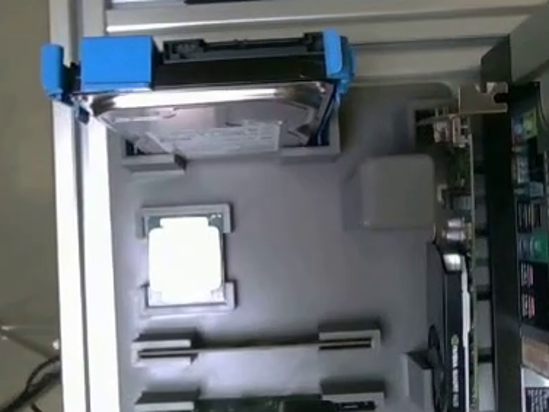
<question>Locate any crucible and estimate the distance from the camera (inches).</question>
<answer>I can't find the crucible in this picture.</answer>
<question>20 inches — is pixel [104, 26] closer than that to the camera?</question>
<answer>Yep.</answer>
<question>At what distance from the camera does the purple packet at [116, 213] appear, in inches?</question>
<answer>I can't answer that: there isn't a purple packet in the photo.</answer>
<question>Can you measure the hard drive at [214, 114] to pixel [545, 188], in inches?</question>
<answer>Best guess: 7.5 inches.</answer>
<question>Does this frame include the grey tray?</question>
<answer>Yep.</answer>
